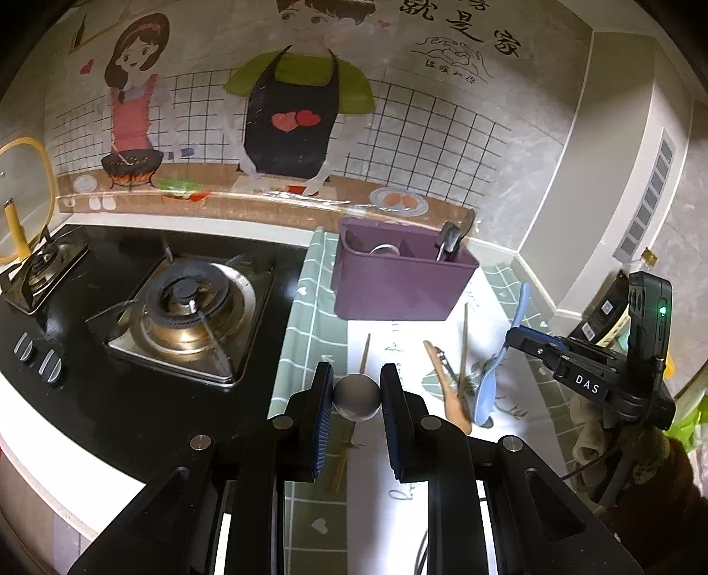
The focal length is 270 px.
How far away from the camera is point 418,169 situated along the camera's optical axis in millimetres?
455

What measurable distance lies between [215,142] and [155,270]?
0.266 metres

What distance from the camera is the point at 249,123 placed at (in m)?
0.390

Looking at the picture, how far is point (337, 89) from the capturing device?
1.172 ft

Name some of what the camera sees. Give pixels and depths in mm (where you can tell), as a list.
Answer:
- metal spoon [356,396]: 107 mm
- black gas stove [186,304]: 283 mm
- green checked mat [305,309]: 348 mm
- blue spoon [491,380]
- wooden spoon [447,385]: 314 mm
- purple box [398,278]: 330 mm

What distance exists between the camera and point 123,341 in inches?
9.46

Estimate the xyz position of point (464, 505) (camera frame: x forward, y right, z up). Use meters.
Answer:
(0.042, 0.024, -0.044)

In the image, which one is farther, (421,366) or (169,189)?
(169,189)

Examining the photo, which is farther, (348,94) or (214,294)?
(348,94)

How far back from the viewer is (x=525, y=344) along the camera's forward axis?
20.7 centimetres

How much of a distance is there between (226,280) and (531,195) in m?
0.600

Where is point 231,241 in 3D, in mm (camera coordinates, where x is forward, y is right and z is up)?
(440, -220, 103)

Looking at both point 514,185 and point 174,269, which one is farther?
point 514,185

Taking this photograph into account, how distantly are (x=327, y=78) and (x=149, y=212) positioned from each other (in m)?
0.478

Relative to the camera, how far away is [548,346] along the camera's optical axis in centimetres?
18.5

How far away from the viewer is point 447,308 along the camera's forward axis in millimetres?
389

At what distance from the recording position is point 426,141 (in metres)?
0.418

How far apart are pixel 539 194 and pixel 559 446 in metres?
0.496
